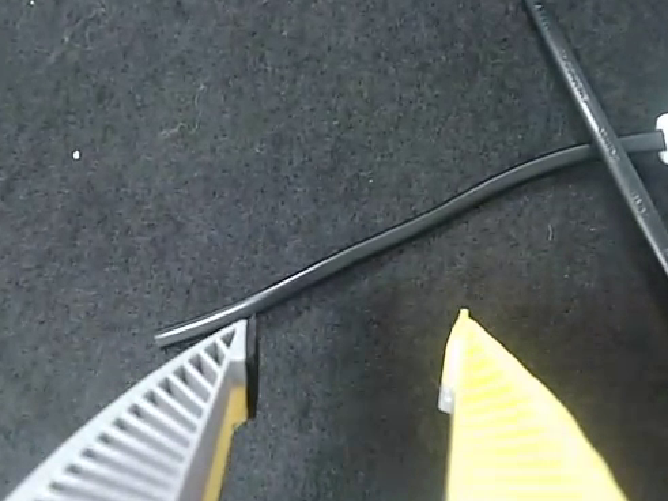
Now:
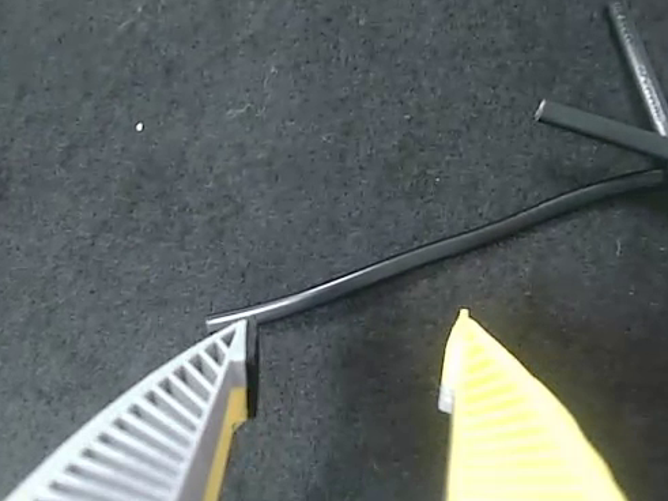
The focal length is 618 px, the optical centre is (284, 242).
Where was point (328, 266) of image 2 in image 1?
[271, 275]
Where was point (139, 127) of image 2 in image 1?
[76, 155]
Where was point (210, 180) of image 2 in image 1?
[149, 201]
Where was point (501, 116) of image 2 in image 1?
[427, 114]
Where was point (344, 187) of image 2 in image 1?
[281, 196]
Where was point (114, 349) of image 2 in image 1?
[67, 377]
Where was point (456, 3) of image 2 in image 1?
[375, 7]
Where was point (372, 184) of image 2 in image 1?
[307, 191]
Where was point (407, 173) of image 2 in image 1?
[341, 177]
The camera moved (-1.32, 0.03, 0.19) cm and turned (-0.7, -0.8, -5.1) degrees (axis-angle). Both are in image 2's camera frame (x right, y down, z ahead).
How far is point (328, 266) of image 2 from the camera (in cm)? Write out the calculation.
Same point in image 1: (271, 275)
Lens distortion: small
With the camera's turn undone = (271, 275) rotated by (0.7, 0.8, 5.1) degrees = (277, 267)
Parallax in x = 277 - 328 = -51 px
Pixels from centre = 277 - 284 = -7 px
Depth = (focal length * move right - pixels from centre * move ahead) / parallax = (618 * (-1.32) - (-7) * 0.19) / (-51) = (-815.76 - (-1.33)) / (-51) = -814.43 / (-51) = 16.0 cm
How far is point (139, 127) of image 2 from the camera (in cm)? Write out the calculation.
Same point in image 1: (76, 155)
Lens distortion: small
With the camera's turn undone = (76, 155) rotated by (0.7, 0.8, 5.1) degrees = (94, 130)
Parallax in x = 94 - 139 = -45 px
Pixels from centre = 94 - 284 = -190 px
Depth = (focal length * move right - pixels from centre * move ahead) / parallax = (618 * (-1.32) - (-190) * 0.19) / (-45) = (-815.76 - (-36.1)) / (-45) = -779.66 / (-45) = 17.3 cm
